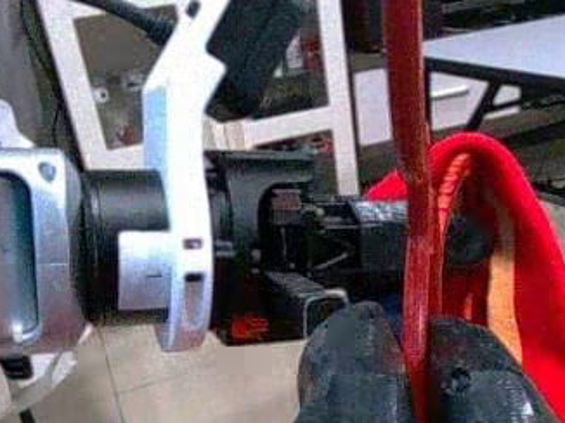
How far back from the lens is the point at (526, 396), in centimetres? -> 6.6cm from the camera.
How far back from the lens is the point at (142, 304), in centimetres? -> 20.2cm from the camera.
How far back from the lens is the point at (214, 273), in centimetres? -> 20.1cm from the camera.
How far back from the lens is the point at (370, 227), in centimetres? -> 20.7cm from the camera.
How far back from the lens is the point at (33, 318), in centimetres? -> 19.7cm from the camera.
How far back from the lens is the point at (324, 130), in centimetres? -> 177.7cm from the camera.
